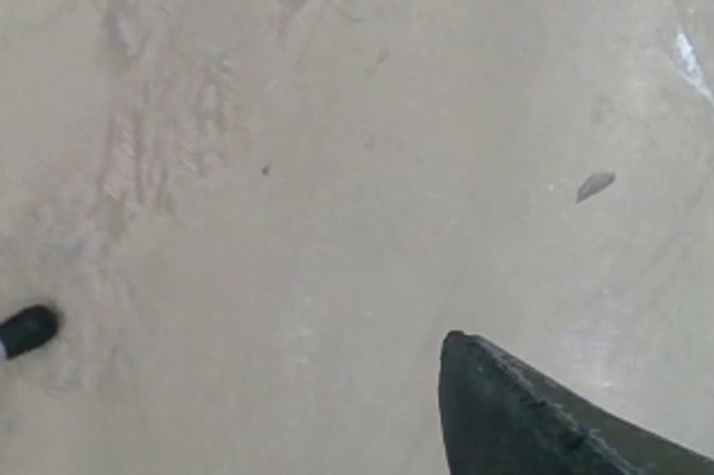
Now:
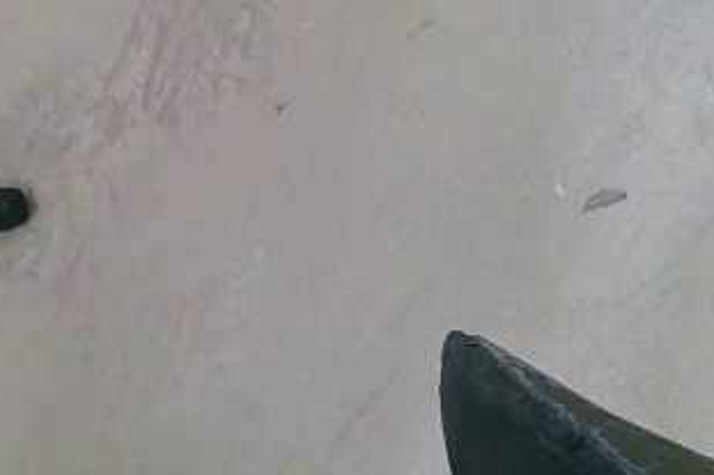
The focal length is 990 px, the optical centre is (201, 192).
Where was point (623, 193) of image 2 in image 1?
[610, 176]
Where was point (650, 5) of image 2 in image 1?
out of view
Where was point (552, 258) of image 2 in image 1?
[559, 254]
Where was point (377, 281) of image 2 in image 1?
[399, 314]
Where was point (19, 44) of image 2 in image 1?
[9, 167]
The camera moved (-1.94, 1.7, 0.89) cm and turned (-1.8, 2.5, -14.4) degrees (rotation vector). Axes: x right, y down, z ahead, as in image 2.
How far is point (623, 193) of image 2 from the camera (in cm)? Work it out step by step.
Match in image 1: (610, 176)
Lens distortion: small
With the camera's turn undone = (610, 176) rotated by (1.8, -2.5, 14.4) degrees = (556, 241)
Parallax in x = 556 - 623 = -67 px
Pixels from centre = 556 - 201 = 355 px
Depth = (focal length * move right - pixels from centre * move ahead) / parallax = (990 * (-1.94) - 355 * 0.89) / (-67) = (-1920.6 - 315.95) / (-67) = -2236.55 / (-67) = 33.4 cm
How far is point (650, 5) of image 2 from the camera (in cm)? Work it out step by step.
Match in image 1: out of view, so can't triangulate
Depth by eye ~ 33.6 cm
